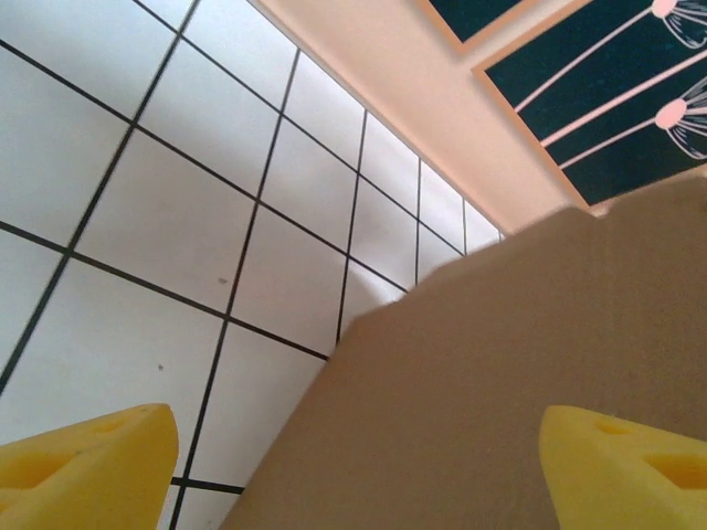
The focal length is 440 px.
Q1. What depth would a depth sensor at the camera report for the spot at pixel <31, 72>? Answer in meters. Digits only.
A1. 0.248

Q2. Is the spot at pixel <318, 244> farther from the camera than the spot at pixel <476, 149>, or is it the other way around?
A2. spot at pixel <476, 149>

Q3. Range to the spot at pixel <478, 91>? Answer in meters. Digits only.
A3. 0.509

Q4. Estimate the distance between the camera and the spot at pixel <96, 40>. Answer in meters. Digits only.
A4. 0.283

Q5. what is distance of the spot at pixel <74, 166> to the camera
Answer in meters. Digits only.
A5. 0.249

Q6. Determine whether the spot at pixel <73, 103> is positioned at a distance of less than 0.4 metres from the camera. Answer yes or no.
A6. yes

